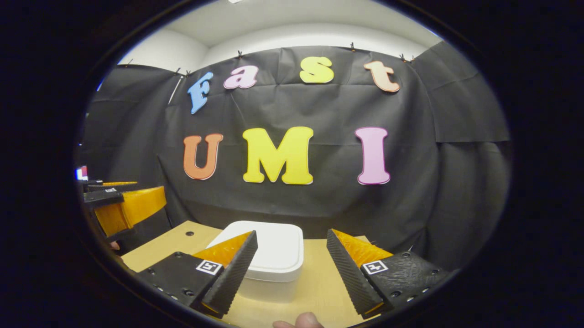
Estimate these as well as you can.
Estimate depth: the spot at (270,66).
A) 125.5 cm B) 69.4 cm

B

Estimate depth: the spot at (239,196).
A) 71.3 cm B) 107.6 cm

A

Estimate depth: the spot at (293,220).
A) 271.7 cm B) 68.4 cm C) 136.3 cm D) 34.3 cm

B

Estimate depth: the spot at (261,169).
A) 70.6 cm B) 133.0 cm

A

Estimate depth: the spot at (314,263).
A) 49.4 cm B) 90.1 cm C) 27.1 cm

A

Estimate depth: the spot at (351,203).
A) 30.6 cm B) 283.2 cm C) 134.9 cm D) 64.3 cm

D

